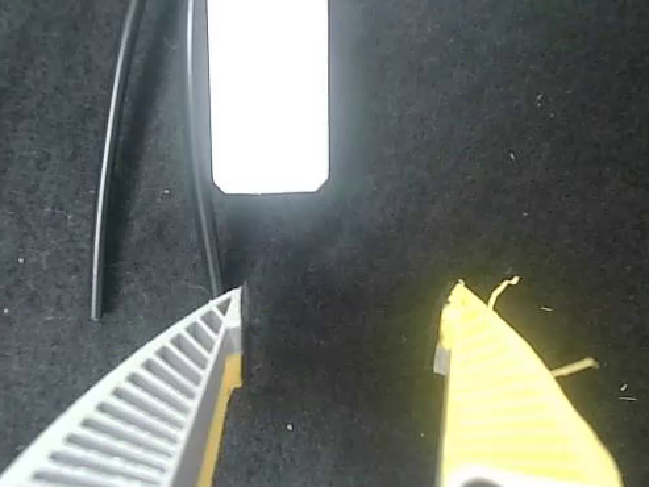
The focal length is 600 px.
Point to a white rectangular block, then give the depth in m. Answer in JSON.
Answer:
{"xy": [270, 55], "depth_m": 0.104}

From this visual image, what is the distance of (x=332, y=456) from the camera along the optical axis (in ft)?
0.477

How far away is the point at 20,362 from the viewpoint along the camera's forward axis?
141mm

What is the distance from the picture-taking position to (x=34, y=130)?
0.134 metres

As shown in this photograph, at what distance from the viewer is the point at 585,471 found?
84 mm

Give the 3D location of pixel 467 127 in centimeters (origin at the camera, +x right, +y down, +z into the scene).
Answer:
(3.3, -2.6, 13.6)

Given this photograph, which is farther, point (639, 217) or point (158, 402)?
point (639, 217)

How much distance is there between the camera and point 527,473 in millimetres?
84

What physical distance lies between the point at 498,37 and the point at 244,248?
7.4cm

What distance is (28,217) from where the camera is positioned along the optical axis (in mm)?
136

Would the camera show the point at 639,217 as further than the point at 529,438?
Yes

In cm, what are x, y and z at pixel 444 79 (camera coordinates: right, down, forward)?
(2.7, -3.7, 13.4)

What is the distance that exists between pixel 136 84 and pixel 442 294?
85 millimetres

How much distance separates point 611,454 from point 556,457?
0.244ft

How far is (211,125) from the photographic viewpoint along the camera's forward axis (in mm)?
106

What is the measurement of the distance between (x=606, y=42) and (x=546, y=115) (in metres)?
0.020

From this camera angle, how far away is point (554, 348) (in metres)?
0.144
